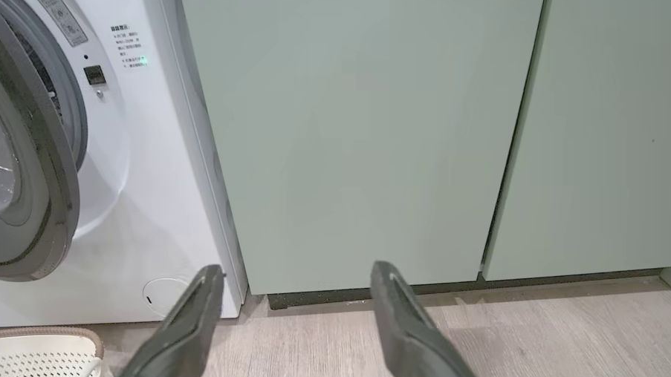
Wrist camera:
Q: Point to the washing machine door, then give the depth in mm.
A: (52, 177), 377mm
